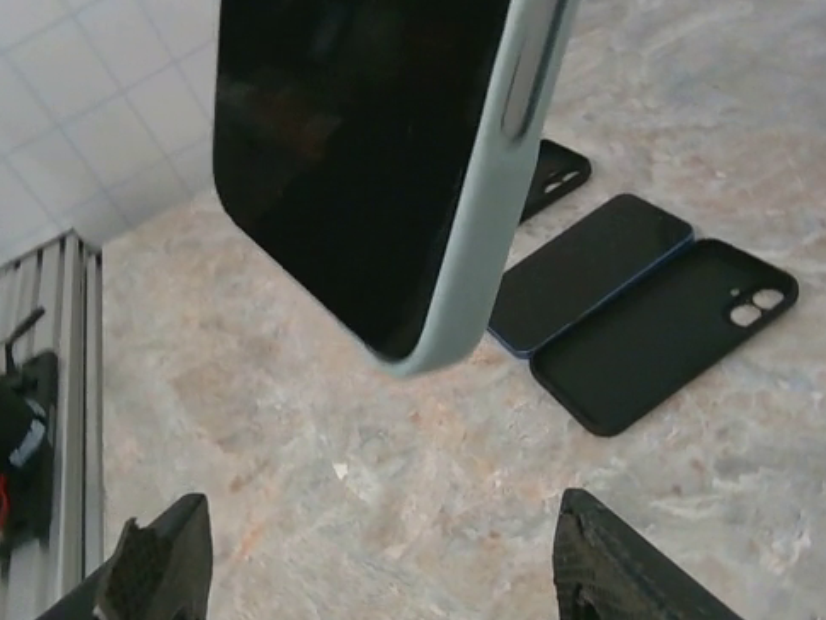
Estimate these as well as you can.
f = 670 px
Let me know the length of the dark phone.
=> 0.149 metres
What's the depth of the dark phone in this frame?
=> 0.442 metres
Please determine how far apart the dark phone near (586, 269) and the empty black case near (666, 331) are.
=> 0.069 metres
